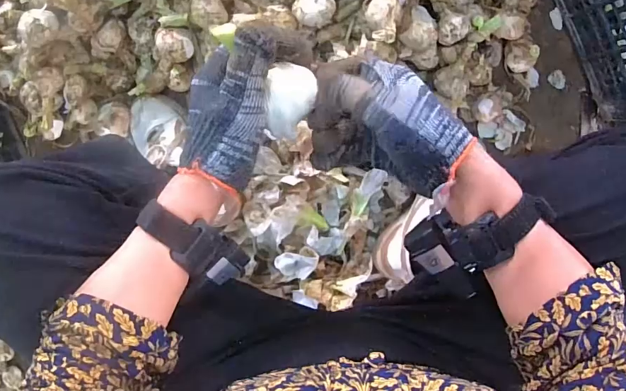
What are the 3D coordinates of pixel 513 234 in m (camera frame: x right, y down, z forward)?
(0.141, 0.029, 0.279)

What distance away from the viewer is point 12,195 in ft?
0.89

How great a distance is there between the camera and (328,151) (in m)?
0.33

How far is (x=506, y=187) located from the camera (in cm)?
28.1

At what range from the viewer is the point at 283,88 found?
310 mm

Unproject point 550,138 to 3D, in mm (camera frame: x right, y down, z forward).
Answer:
(410, -84, 656)

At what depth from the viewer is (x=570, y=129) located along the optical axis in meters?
0.66

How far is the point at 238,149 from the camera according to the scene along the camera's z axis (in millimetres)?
296

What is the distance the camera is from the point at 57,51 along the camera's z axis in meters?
0.57

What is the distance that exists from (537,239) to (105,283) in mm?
303

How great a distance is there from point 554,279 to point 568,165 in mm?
119

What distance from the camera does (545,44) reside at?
2.053 feet

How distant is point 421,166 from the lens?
11.37 inches

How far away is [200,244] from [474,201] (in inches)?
7.80

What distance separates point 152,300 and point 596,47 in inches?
28.43

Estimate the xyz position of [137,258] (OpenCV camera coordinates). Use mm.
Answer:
(-120, 46, 284)
